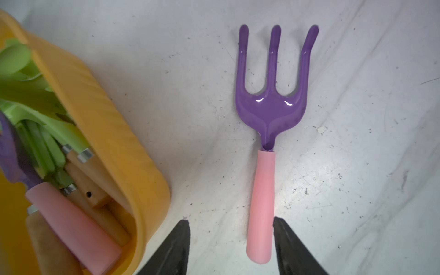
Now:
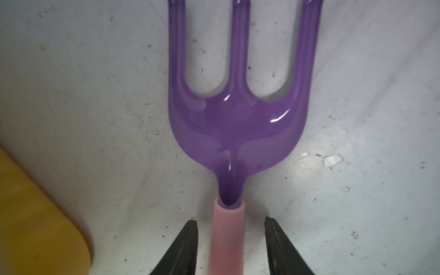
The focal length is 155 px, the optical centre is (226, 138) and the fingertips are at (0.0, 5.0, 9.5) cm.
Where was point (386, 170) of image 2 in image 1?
[351, 134]
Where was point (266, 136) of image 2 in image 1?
[285, 115]
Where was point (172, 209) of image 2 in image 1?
[228, 163]
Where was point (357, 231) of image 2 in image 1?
[341, 173]
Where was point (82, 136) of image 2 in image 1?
[178, 119]
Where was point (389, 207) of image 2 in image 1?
[357, 156]
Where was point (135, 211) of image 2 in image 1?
[204, 166]
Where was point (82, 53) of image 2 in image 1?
[188, 74]
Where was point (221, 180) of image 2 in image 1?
[262, 137]
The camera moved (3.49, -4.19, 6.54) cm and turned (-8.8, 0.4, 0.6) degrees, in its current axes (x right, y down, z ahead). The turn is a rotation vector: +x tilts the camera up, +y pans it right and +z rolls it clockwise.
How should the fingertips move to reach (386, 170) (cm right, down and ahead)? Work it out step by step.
Same point in image 1: (351, 134)
Lens distortion: small
With the camera's turn undone = (351, 134) rotated by (8.8, -0.4, -0.6) degrees = (351, 109)
Parallax in y = 109 − 170 = -61 px
Pixels from centre = 109 − 138 = -29 px
Depth = (focal length × move down − pixels from centre × move ahead) ÷ parallax = (155 × (-4.19) − (-29) × 6.54) ÷ (-61) = (-649.45 − (-189.66)) ÷ (-61) = -459.79 ÷ (-61) = 7.5 cm
Right of the camera = (x − centre x) × depth ÷ focal length = (386 − 226) × 7.5 ÷ 155 = 7.7 cm
Down from the camera = (y − centre y) × depth ÷ focal length = (170 − 138) × 7.5 ÷ 155 = 1.5 cm
From the fingertips = (right, down, depth) − fingertips = (7.7, 1.5, 7.5) − (0.0, 5.0, 9.5) = (7.7, -3.5, -2.0) cm
Between the fingers? no
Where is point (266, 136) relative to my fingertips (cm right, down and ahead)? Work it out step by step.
Same point in image 1: (285, 115)
Lens distortion: small
With the camera's turn undone = (285, 115) rotated by (8.8, -0.4, -0.6) degrees = (285, 89)
Parallax in y = 89 − 136 = -47 px
Pixels from centre = 89 − 138 = -49 px
Depth = (focal length × move down − pixels from centre × move ahead) ÷ parallax = (155 × (-4.19) − (-49) × 6.54) ÷ (-47) = (-649.45 − (-320.46)) ÷ (-47) = -328.99 ÷ (-47) = 7.0 cm
Right of the camera = (x − centre x) × depth ÷ focal length = (266 − 226) × 7.0 ÷ 155 = 1.8 cm
Down from the camera = (y − centre y) × depth ÷ focal length = (136 − 138) × 7.0 ÷ 155 = -0.1 cm
From the fingertips = (right, down, depth) − fingertips = (1.8, -0.1, 7.0) − (0.0, 5.0, 9.5) = (1.8, -5.1, -2.5) cm
Between the fingers? no
